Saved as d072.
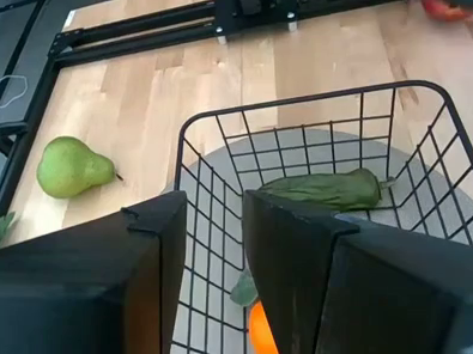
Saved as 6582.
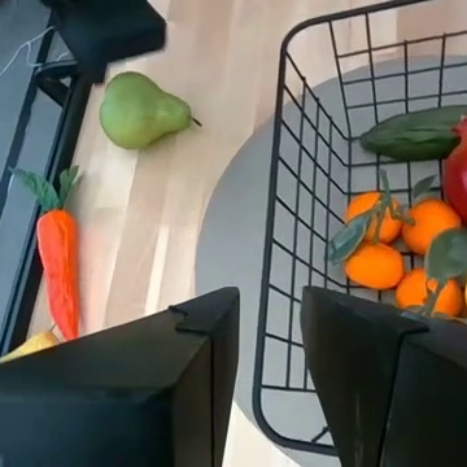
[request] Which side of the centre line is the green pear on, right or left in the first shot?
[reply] Left.
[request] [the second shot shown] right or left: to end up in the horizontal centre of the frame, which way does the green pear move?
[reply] Right.
